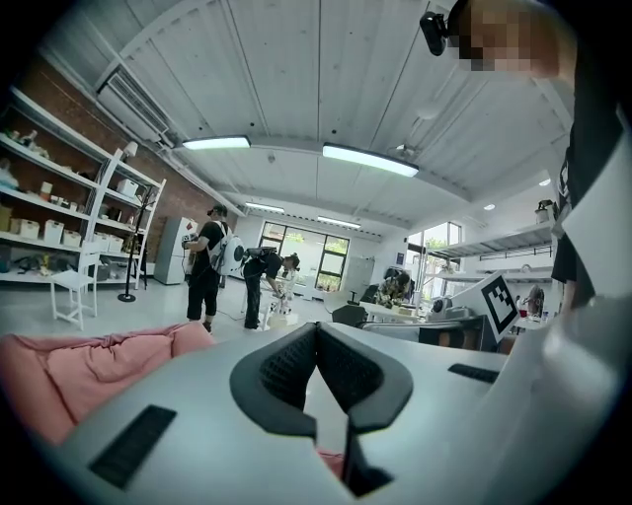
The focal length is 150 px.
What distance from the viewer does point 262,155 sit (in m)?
2.547

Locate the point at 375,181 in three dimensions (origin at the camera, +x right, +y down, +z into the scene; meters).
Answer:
(1.183, -1.361, 2.687)

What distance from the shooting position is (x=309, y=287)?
4.819 meters

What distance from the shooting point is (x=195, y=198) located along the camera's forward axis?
3.458m

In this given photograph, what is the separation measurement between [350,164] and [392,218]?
2506 mm

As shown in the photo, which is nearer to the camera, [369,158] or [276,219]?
[369,158]

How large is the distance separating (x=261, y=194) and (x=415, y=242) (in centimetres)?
551.2

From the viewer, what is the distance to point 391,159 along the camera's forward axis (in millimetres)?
1569

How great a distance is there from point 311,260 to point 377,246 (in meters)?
2.397

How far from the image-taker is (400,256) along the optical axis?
193.60 inches

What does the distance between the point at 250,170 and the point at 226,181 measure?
136.9cm

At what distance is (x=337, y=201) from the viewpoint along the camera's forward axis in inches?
158.47

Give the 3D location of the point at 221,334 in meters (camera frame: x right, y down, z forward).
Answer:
(-1.346, 1.211, 1.755)

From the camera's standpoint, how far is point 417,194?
8.679 ft

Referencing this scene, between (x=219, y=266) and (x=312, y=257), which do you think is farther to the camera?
(x=312, y=257)

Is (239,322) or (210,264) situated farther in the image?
(239,322)

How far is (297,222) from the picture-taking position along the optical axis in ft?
16.570

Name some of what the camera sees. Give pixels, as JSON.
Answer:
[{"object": "seat", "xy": [88, 370]}]
